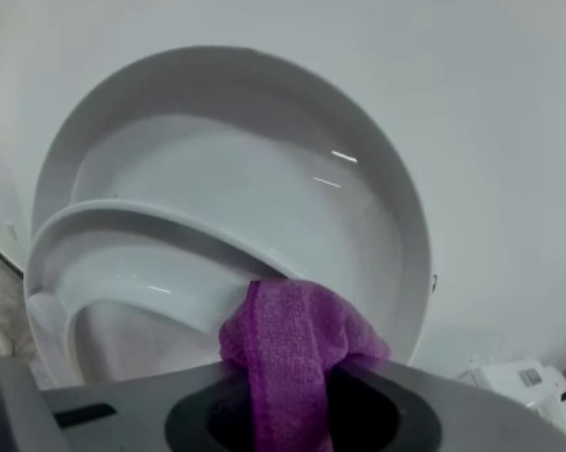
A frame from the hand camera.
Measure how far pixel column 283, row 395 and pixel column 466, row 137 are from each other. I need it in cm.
36.0
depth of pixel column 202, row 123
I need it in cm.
14.4
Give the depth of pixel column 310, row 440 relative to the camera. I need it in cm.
5.8
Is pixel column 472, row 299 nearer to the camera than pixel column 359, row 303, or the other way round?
pixel column 359, row 303
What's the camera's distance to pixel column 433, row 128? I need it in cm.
22.3
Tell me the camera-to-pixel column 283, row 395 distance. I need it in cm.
6.6
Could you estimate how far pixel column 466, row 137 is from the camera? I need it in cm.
22.0
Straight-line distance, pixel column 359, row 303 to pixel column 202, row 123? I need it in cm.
19.3
